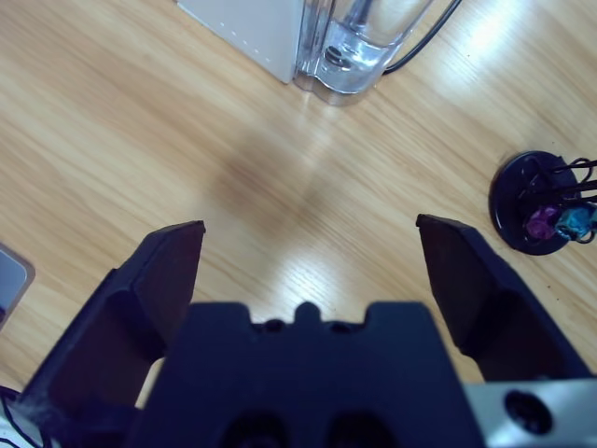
camera to the point at (204, 297) distance pls Answer: 0.258 meters
Identify whichever of the point at (220, 173) and the point at (576, 90) lies farther from the camera. Answer: the point at (576, 90)
I'd like the distance from the camera to the point at (31, 192). Answer: 0.239 meters
distance camera the point at (566, 301) Answer: 0.306 meters
The point at (492, 57) — depth? Answer: 0.292 meters
